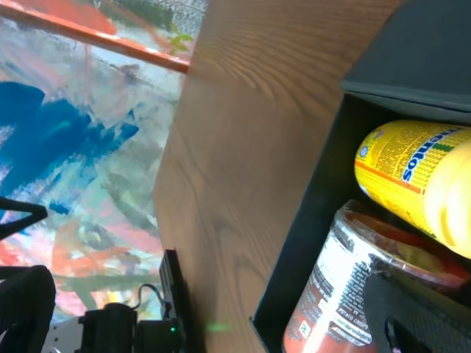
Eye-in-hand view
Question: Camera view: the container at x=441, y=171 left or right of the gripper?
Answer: right

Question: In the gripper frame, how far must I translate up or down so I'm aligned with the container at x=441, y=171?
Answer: up by 1.8 cm

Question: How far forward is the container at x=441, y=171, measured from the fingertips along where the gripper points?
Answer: 4.9 cm

